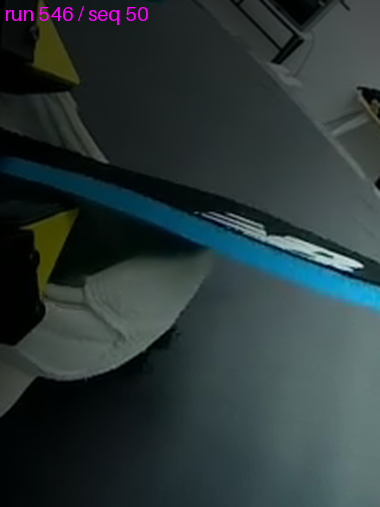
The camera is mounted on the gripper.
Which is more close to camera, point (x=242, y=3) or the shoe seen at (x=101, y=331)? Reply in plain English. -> the shoe seen at (x=101, y=331)
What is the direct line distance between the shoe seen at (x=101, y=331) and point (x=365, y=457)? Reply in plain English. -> My estimate is 29.8 cm.
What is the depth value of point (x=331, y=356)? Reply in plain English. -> That's 35.9 cm.
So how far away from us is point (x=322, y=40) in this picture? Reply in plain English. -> Close to 252.7 cm.
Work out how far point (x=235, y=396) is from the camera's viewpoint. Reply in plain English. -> About 25.8 cm from the camera.
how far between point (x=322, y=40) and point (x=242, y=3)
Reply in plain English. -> Close to 69.2 cm.
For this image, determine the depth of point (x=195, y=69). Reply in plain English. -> 52.6 cm.
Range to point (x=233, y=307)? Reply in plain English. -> I'd say 30.9 cm.
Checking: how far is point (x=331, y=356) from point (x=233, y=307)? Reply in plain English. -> That's roughly 12.6 cm.
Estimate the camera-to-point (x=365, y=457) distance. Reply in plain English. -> Somewhere near 30.3 cm.
